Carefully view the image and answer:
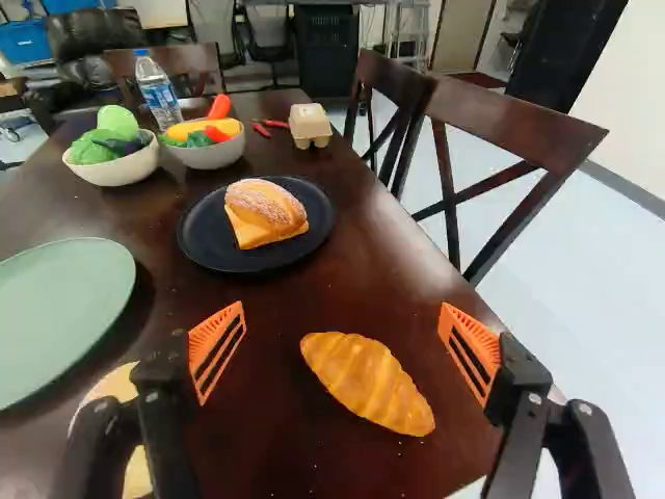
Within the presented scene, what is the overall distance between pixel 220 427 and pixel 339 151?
0.575m

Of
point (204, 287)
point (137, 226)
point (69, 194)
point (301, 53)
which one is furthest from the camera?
point (301, 53)

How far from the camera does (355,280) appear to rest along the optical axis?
340 mm

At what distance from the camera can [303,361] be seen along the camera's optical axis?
0.267 meters

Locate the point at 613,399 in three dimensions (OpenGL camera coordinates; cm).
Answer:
(104.0, -54.2, -89.9)

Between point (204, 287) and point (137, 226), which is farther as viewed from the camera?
point (137, 226)

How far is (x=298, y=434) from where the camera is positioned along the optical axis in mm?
223

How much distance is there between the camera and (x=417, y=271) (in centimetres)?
35.0

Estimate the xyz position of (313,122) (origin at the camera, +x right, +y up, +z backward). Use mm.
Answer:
(-69, 325, -584)

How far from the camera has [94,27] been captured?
1770mm

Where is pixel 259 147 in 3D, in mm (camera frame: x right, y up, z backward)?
(-208, 280, -617)

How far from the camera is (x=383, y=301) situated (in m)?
0.317

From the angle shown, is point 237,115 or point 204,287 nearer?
point 204,287

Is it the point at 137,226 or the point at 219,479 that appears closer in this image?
the point at 219,479

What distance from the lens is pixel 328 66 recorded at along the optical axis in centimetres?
268.2

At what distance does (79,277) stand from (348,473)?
415 mm

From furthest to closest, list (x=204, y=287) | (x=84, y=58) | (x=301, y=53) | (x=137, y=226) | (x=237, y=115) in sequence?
1. (x=301, y=53)
2. (x=84, y=58)
3. (x=237, y=115)
4. (x=137, y=226)
5. (x=204, y=287)

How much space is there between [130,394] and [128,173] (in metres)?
0.437

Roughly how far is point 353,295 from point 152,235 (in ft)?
1.134

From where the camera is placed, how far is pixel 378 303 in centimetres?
31.6

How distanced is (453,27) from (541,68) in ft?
6.753

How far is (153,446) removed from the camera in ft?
0.279

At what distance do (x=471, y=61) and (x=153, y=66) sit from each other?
488.4 cm
